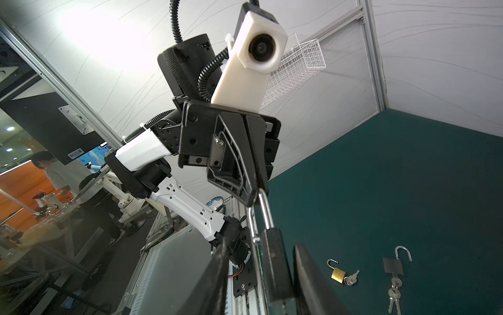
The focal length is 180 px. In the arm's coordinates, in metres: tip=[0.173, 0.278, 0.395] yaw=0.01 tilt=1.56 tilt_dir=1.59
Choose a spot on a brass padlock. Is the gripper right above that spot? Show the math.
Brass padlock: at (338, 273)
Where the gripper would land: below the image
Gap right in the image ≈ 0.023 m
Gap up in the image ≈ 0.175 m
Image right, in the arm's axes = (cos(yaw), sin(yaw)) = (cos(0.01), sin(0.01)) = (1.000, 0.010)
Image up, in the arm's axes = (-sin(yaw), cos(yaw)) = (-0.010, 1.000)
Move = gap right * image right + gap up * image up = 0.023 * (1.000, 0.010) + 0.175 * (-0.010, 1.000) = (0.021, 0.175) m
Target = tip + move = (0.173, 0.278) + (0.021, 0.175) = (0.194, 0.453) m
Distance to move = sqrt(0.021^2 + 0.175^2) = 0.176 m
Lined up (within 0.02 m)? 0.176 >= 0.02, so no
